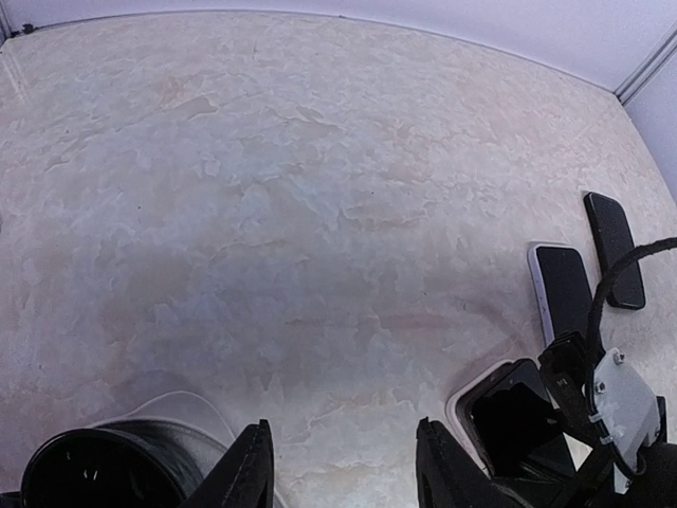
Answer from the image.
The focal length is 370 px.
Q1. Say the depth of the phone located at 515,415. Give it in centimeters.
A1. 23.2 cm

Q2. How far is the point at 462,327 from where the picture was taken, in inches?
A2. 11.4 in

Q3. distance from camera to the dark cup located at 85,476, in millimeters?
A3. 153 mm

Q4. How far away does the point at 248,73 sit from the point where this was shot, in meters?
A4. 0.360 m

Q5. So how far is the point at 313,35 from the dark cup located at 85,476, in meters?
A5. 0.492 m

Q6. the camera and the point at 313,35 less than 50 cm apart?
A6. yes

